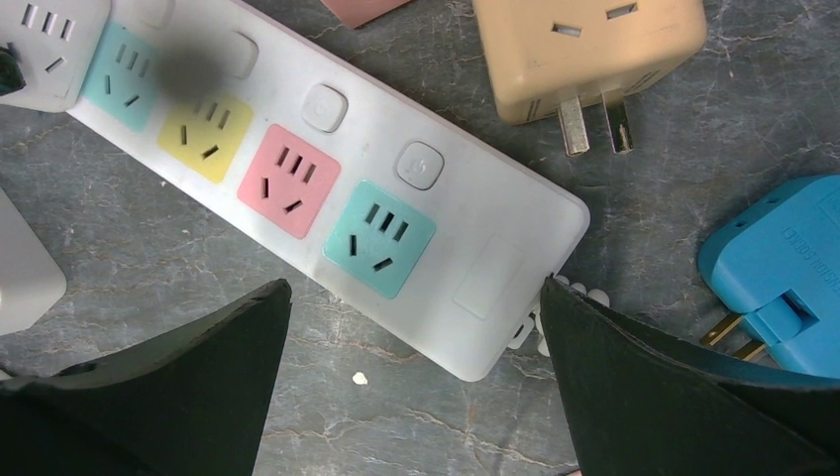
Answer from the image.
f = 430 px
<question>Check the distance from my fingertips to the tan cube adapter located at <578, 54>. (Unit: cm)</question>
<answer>8.8</answer>
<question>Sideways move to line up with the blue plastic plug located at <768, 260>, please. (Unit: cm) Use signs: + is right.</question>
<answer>+12.1</answer>
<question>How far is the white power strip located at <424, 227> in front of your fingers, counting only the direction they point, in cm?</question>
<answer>1.9</answer>
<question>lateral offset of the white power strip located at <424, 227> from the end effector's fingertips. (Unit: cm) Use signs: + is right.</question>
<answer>+0.3</answer>
